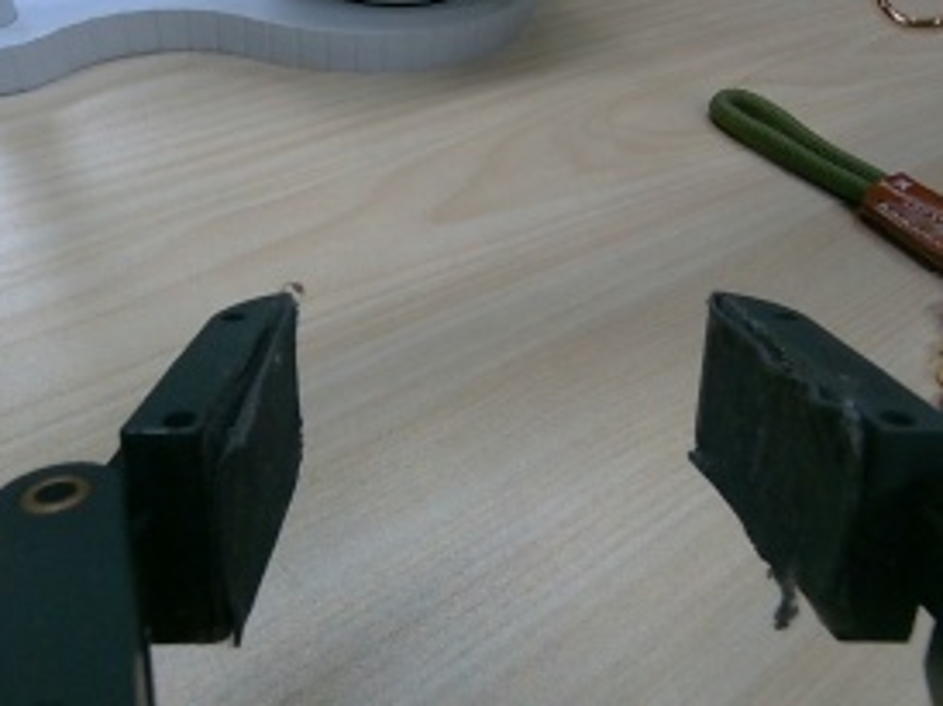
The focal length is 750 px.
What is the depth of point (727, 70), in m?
0.304
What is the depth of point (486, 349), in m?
0.182
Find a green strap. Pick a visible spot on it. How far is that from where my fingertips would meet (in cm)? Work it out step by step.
Where the fingertips would meet: at (504, 342), depth ≈ 11.4 cm
Green strap: at (748, 115), depth ≈ 27.0 cm
Ahead = object depth − fingertip depth = 27.0 − 11.4 = 15.6 cm
Right of the fingertips ≈ 10.2 cm
Down from the fingertips ≈ -7.2 cm
Distance = √(ahead² + right² + down²) = √(15.6² + 10.2² + (-7.2)²) = 20.0 cm
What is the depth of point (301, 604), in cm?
13.4
